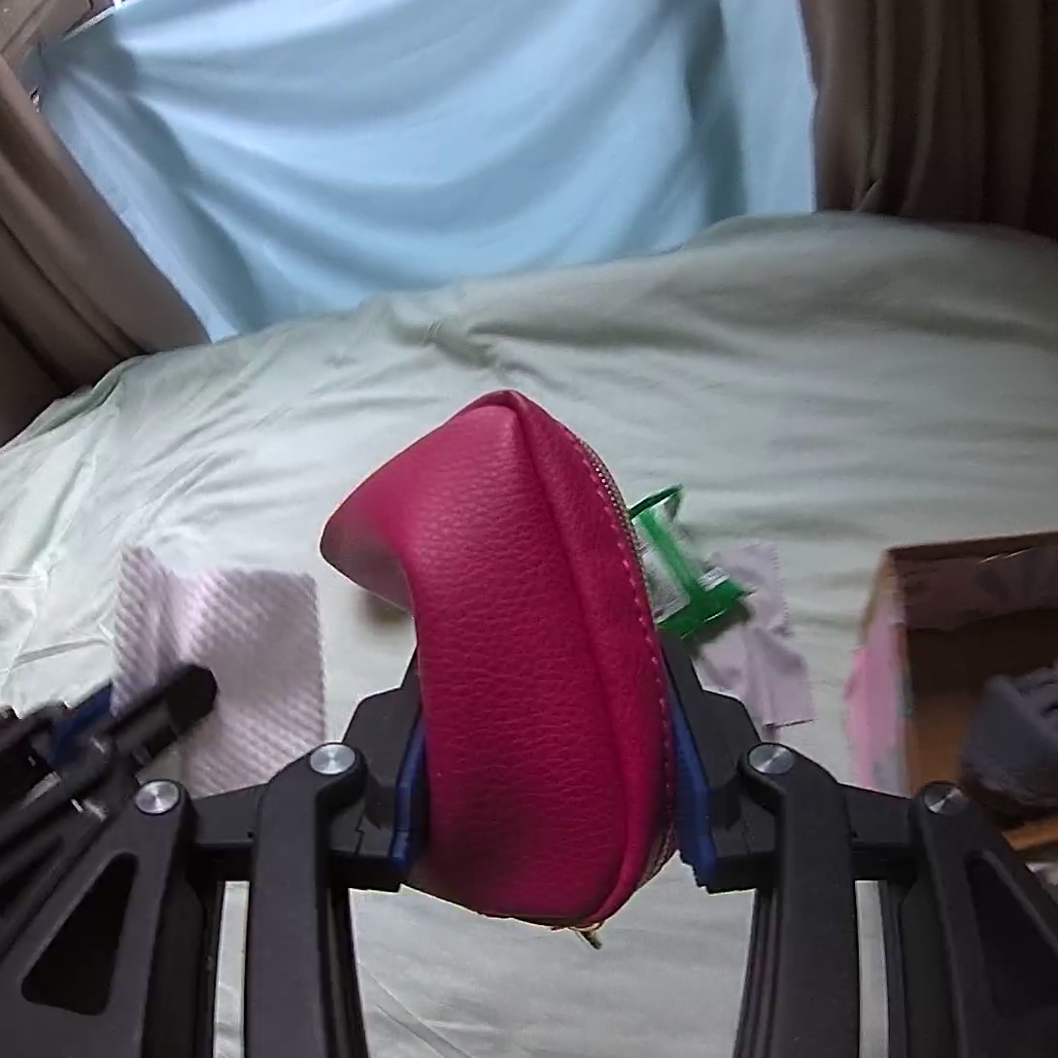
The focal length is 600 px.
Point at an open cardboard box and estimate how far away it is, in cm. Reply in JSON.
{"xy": [934, 666], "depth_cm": 31.3}
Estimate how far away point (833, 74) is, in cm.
47.1
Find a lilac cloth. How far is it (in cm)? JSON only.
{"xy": [759, 647], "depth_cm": 36.8}
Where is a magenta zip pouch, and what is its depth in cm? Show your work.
Position in the image: (535, 666)
Opposite edges: (420, 688), (655, 631)
Apparent size = √((655 − 420)² + (688 − 631)²) = 242 px
Real size ≈ 3.8 cm
Distance = focal length × real size ÷ apparent size = 600 × 3.8 ÷ 242 = 9.4 cm
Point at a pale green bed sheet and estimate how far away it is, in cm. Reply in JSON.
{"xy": [885, 375], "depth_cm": 46.8}
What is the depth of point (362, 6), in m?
0.608
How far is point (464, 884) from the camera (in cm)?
8.2
